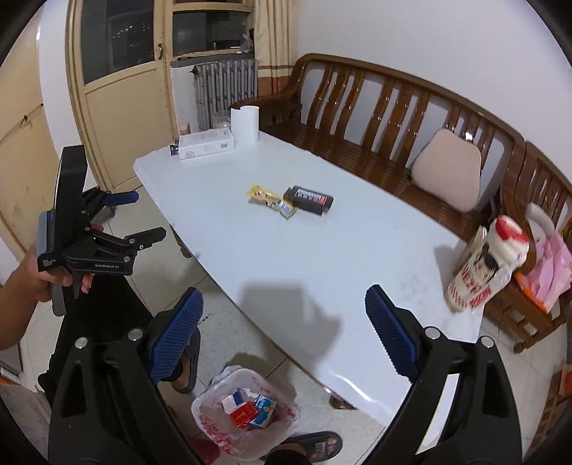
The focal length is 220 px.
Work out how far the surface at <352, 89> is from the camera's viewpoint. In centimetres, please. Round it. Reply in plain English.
From the viewpoint of this photo, the surface at <352, 89> is 123 centimetres away.

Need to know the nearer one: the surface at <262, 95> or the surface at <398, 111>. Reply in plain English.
Weighing the surface at <262, 95> against the surface at <398, 111> for camera distance, the nearer is the surface at <398, 111>.

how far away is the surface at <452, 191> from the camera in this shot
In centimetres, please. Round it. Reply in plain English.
From where the picture was taken, the surface at <452, 191> is about 89 centimetres away.

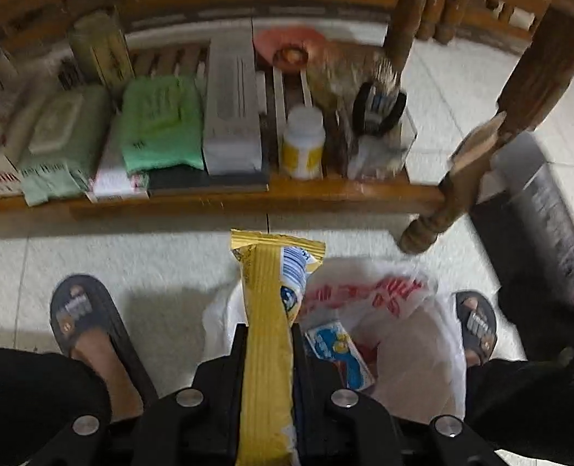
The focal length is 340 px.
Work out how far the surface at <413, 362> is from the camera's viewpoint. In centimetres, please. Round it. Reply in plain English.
From the viewpoint of this photo, the surface at <413, 362> is 33 centimetres away.

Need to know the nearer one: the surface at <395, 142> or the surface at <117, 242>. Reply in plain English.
Weighing the surface at <395, 142> against the surface at <117, 242> for camera distance, the nearer is the surface at <395, 142>.

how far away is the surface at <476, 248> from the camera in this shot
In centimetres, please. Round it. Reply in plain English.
From where the picture was taken, the surface at <476, 248> is about 59 centimetres away.

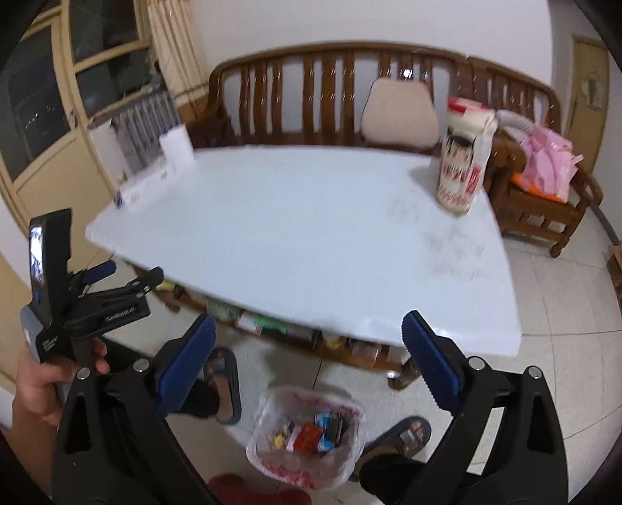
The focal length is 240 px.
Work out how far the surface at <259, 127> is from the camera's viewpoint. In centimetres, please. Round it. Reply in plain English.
From the viewpoint of this photo, the surface at <259, 127> is 144 centimetres away.

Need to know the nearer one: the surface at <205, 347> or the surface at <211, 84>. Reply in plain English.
Weighing the surface at <205, 347> against the surface at <211, 84> for camera distance, the nearer is the surface at <205, 347>.

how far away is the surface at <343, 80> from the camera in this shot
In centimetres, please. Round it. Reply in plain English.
From where the picture was taken, the surface at <343, 80> is about 112 centimetres away.

